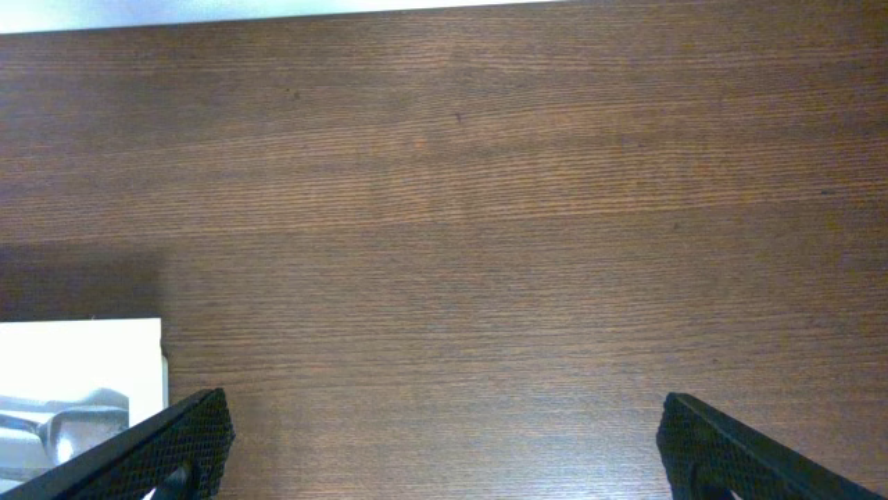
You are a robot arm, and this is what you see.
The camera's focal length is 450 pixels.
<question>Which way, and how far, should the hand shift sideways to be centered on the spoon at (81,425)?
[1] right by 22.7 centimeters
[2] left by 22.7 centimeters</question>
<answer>[2] left by 22.7 centimeters</answer>
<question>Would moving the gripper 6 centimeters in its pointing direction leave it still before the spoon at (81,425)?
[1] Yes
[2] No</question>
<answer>[1] Yes</answer>
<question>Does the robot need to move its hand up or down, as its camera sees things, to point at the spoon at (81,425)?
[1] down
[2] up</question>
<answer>[1] down</answer>
